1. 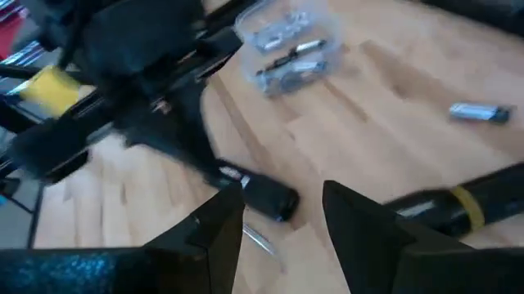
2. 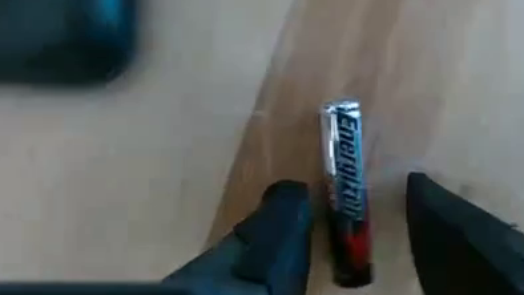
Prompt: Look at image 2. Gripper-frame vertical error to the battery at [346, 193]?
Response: 0.4 in up.

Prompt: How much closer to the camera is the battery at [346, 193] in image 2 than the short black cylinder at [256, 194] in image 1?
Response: 8.3 in.

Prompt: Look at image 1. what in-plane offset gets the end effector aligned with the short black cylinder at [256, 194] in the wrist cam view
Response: 0.6 in to the left; 4.0 in down.

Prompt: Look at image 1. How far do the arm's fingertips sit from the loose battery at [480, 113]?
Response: Around 10.6 in.

